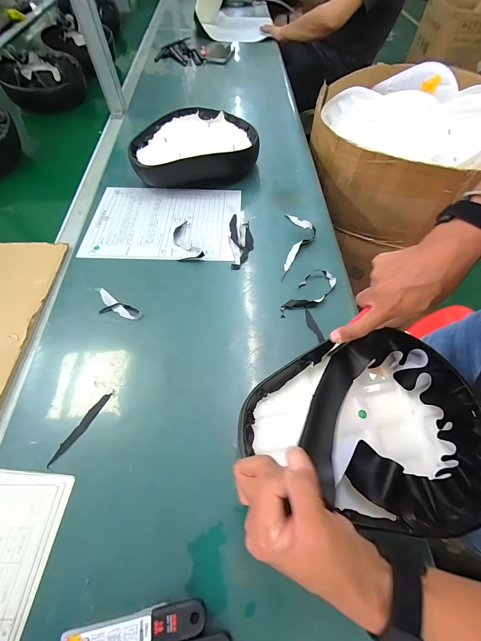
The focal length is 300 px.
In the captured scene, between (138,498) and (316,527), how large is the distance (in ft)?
0.783

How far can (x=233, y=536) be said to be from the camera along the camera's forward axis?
32.9 cm

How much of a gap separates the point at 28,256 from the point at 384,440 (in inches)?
24.36

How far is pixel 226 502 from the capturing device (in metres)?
0.345

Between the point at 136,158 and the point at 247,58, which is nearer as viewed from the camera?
the point at 136,158

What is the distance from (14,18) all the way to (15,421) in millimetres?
1753

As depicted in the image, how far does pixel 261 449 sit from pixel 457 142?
86.2 cm

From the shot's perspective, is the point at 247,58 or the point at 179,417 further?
the point at 247,58

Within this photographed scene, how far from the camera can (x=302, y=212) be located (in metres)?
0.601

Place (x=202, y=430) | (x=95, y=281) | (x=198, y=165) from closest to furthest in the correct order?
(x=202, y=430) < (x=95, y=281) < (x=198, y=165)

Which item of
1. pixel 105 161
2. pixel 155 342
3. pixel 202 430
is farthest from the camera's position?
pixel 105 161

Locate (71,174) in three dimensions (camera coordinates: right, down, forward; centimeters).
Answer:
(-57.7, -50.3, 101.5)

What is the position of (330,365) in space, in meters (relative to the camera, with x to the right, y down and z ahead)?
(0.108, 0.052, 0.351)

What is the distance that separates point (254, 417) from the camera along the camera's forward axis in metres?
0.348

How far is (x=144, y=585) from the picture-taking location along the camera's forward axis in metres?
0.314

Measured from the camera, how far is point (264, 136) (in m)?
0.799

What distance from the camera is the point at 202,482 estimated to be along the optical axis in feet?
1.177

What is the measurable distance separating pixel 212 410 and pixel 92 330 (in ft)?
0.730

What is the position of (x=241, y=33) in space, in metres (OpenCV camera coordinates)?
(0.005, -1.215, 1.200)

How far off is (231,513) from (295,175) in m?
0.674

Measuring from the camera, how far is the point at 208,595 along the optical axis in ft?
1.009

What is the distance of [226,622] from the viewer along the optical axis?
296 mm

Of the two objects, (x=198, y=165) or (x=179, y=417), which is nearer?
(x=179, y=417)
